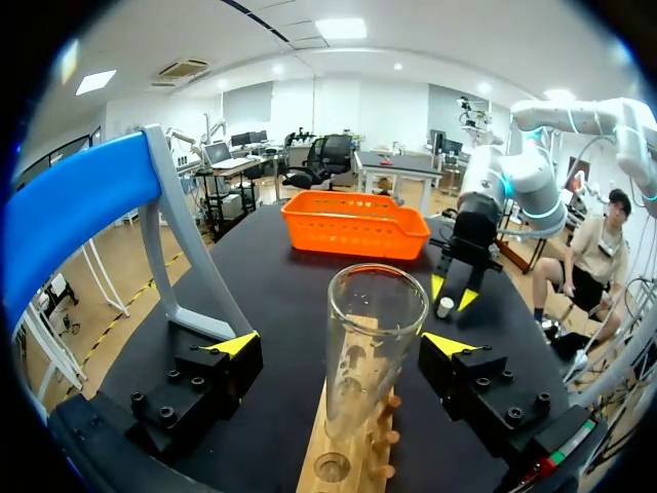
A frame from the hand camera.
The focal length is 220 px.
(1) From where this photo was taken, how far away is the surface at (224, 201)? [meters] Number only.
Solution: 2.216
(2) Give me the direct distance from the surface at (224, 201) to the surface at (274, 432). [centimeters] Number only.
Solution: 254.6
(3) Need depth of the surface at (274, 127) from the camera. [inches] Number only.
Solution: 183.5
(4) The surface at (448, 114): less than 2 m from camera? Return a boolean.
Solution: false
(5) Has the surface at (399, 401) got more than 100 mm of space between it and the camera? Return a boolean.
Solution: true
